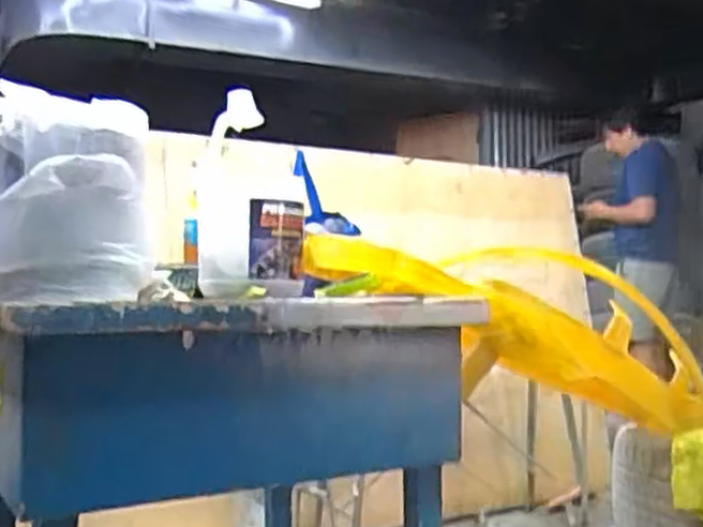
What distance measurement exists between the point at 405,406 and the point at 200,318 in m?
0.302

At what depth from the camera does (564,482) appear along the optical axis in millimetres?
2456

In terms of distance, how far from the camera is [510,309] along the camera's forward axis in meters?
1.202

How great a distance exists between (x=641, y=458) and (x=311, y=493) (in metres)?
1.003

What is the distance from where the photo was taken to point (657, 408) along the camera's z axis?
1.373 metres

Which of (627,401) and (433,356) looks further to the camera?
(627,401)

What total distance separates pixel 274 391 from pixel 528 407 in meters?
1.677

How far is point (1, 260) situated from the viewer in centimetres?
92.9

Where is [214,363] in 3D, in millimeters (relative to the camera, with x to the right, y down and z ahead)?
(-158, 116, 932)

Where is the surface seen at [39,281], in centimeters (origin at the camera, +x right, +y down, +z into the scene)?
(-35.2, 2.0, 91.8)

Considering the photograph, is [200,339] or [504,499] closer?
[200,339]

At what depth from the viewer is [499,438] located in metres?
2.506

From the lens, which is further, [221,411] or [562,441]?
[562,441]

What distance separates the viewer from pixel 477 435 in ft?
8.294

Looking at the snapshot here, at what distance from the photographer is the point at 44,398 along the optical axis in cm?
86.0

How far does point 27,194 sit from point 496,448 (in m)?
1.931

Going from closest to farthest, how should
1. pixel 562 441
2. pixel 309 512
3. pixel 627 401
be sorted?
1. pixel 627 401
2. pixel 309 512
3. pixel 562 441

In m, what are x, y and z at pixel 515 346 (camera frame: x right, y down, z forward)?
(0.261, 0.132, 1.254)

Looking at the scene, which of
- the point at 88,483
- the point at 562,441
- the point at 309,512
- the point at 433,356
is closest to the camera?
the point at 88,483

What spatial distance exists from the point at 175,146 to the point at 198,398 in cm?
153.8

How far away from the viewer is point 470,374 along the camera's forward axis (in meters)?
1.288

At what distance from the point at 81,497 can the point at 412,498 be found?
1.481 ft

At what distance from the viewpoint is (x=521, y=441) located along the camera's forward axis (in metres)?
2.489
